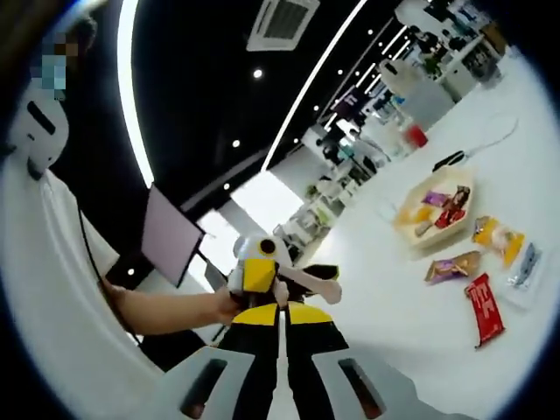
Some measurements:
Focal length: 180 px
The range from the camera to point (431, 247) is 23.6 cm.
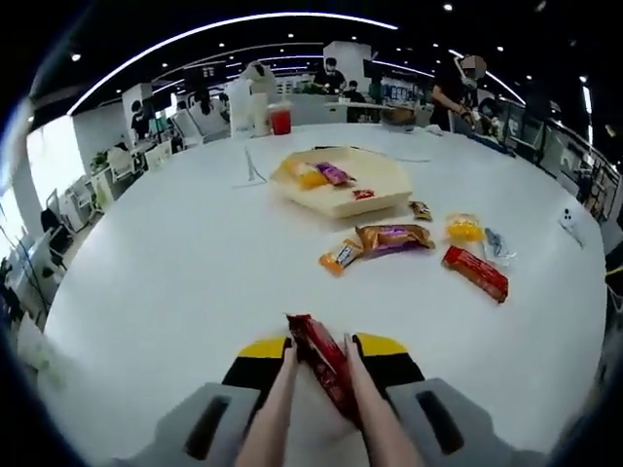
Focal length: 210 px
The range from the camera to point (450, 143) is 66.9 cm.
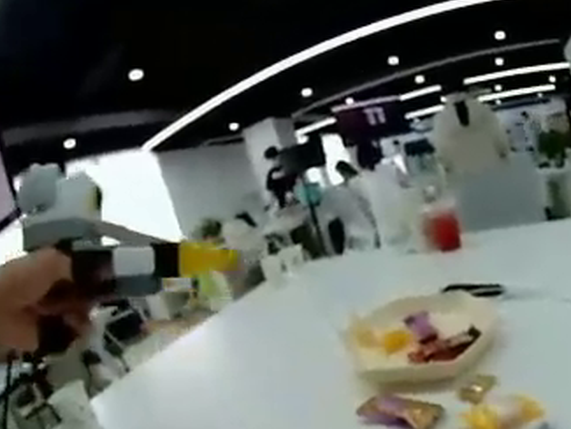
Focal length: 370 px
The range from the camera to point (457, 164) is 223.4 cm.
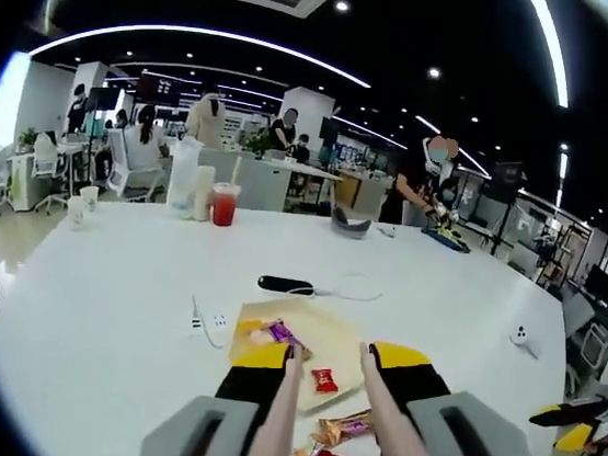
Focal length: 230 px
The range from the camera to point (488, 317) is 50.8 cm.
